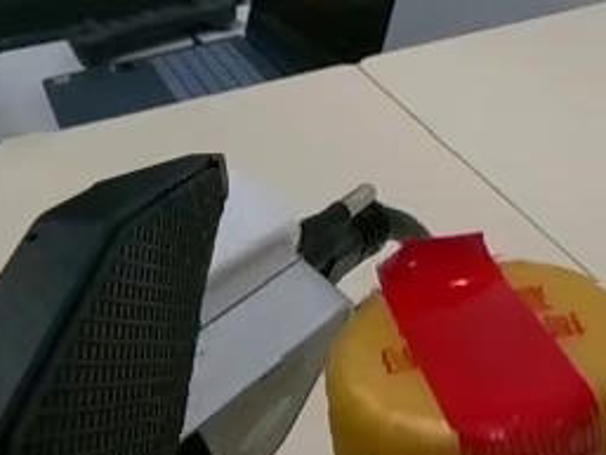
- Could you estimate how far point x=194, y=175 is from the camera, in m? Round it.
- About 0.10 m.
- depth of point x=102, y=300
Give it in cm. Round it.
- Roughly 7 cm.
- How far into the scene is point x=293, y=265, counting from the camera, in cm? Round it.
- 15 cm or so.
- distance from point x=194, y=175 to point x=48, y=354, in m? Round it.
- About 0.03 m apart.
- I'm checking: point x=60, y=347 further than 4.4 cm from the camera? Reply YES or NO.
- YES.
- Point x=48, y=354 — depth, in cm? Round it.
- About 7 cm from the camera.
